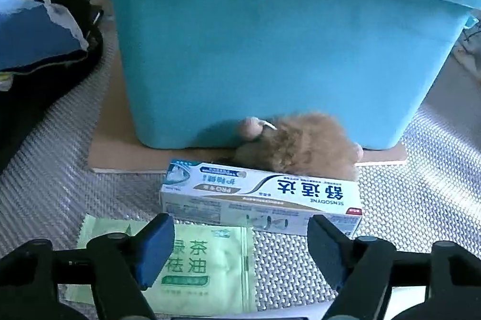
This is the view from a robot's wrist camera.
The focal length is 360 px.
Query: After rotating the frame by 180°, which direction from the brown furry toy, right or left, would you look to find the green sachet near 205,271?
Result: right
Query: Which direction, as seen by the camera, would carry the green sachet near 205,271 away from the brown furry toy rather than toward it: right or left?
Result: left
